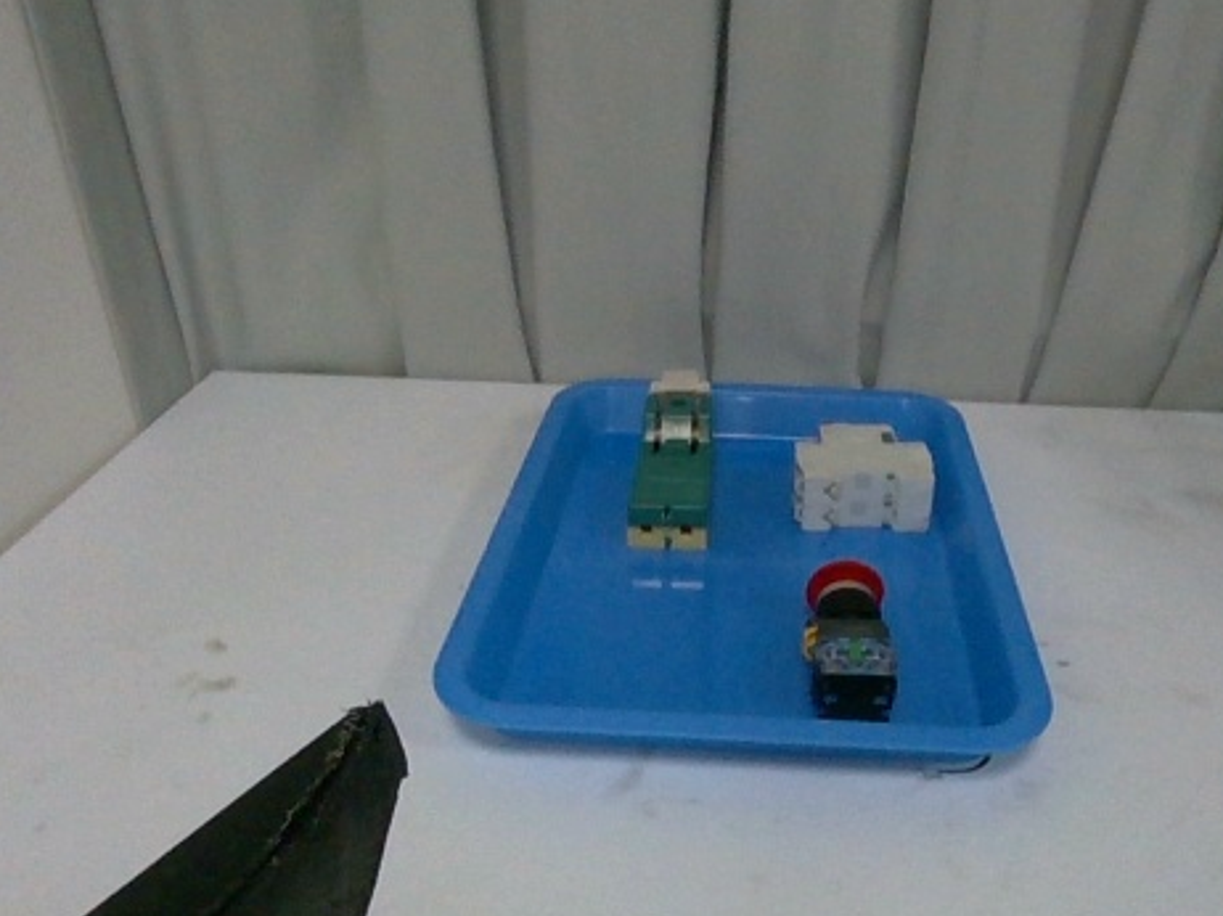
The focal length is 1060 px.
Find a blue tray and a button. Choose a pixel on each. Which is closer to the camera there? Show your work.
Blue tray: at (583, 639), depth ≈ 51.8 cm
Button: at (851, 639), depth ≈ 46.8 cm
Compare the depths: 46.8 < 51.8
Closer to the camera: button
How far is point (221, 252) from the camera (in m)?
0.717
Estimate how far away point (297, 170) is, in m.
0.681
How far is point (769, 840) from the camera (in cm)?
42.3
